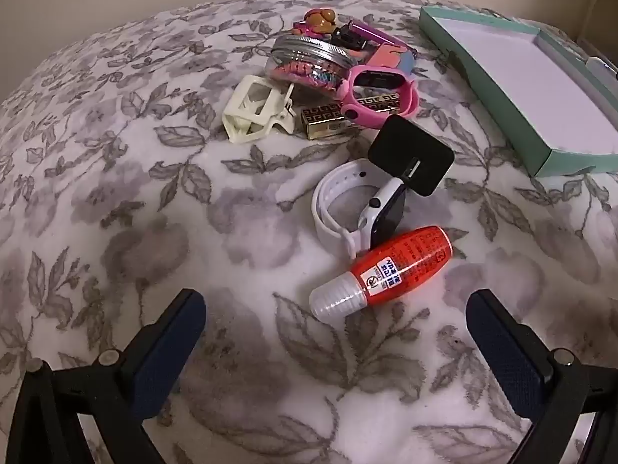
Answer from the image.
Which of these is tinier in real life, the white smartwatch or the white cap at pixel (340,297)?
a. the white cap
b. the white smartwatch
a.
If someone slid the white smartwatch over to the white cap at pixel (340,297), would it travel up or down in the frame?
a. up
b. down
b.
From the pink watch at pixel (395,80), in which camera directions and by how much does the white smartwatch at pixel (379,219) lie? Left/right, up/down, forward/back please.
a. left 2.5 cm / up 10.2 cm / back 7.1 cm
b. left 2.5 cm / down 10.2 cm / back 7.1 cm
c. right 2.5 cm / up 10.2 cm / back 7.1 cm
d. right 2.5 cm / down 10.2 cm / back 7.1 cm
b.
